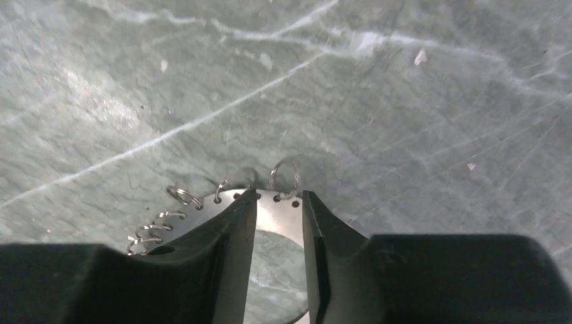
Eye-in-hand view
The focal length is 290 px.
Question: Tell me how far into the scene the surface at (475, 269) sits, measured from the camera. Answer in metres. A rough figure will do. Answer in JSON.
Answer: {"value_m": 0.03}

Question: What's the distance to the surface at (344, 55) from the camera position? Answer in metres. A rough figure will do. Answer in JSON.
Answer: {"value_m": 0.16}

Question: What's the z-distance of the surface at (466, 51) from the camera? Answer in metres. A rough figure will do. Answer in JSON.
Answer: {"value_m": 0.16}

